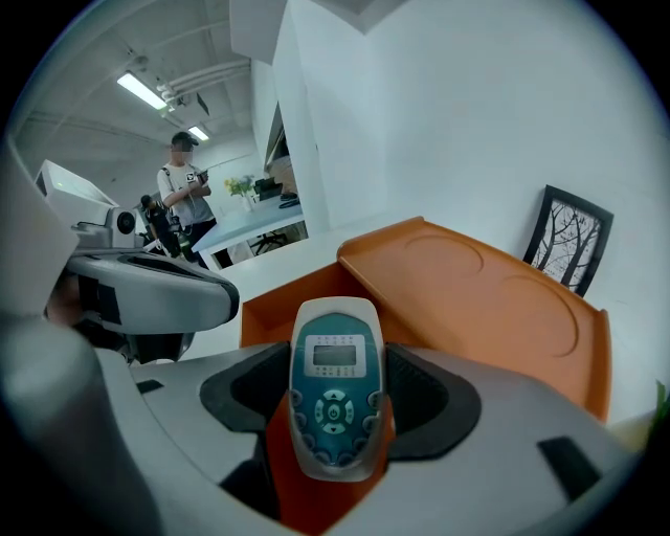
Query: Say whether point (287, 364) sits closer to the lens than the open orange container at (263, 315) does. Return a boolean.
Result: true
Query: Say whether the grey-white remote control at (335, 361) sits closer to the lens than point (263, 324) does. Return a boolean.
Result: true
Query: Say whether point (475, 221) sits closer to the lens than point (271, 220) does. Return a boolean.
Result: true
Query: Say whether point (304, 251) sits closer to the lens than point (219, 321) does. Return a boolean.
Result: false
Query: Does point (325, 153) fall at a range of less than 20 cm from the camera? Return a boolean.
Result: false
